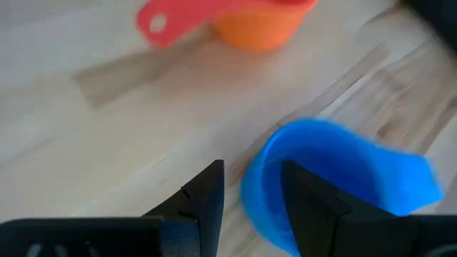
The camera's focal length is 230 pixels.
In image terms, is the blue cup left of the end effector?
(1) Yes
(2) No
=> (2)
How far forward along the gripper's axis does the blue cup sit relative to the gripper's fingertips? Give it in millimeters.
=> 18 mm
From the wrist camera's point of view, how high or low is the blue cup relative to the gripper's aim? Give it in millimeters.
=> Down: 15 mm
